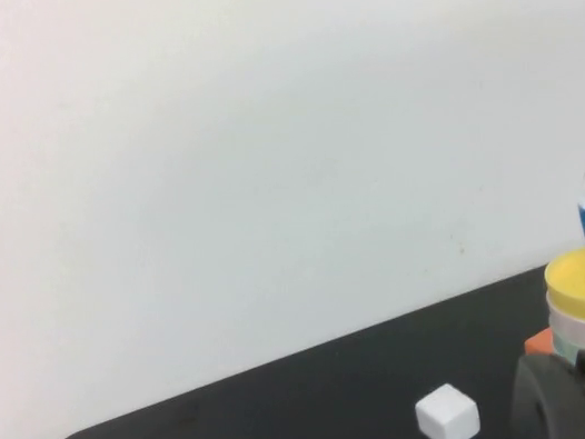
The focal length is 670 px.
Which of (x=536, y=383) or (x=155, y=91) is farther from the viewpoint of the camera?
(x=155, y=91)

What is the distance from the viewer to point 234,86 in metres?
0.605

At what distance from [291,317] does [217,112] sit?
0.225 metres

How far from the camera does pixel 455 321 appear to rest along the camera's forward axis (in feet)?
2.253

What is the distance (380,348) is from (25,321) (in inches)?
13.29

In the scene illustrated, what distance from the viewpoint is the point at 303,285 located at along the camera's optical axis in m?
0.688

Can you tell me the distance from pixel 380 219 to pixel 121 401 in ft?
1.038

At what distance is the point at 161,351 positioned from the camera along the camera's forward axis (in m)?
0.670

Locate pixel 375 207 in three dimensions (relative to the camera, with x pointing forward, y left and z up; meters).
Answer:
(0.681, -0.084, 0.012)

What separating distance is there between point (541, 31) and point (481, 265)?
248mm

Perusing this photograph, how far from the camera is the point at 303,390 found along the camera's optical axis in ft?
2.100

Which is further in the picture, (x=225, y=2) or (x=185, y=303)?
(x=185, y=303)

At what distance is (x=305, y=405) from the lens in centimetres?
61.9

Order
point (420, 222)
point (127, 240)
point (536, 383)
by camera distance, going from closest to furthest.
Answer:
point (536, 383), point (127, 240), point (420, 222)

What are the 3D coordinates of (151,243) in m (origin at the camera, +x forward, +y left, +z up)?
(0.632, 0.131, -0.023)

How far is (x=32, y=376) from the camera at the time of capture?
64.3cm

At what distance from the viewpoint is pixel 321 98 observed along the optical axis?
0.630 metres

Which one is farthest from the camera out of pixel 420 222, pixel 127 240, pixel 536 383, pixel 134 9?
pixel 420 222

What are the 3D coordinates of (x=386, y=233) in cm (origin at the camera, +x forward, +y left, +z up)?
(69.4, -9.7, -1.5)

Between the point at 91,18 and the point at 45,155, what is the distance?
0.121 m

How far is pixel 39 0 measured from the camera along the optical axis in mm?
544

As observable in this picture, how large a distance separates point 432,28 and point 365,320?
305 millimetres

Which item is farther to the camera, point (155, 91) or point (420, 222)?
point (420, 222)
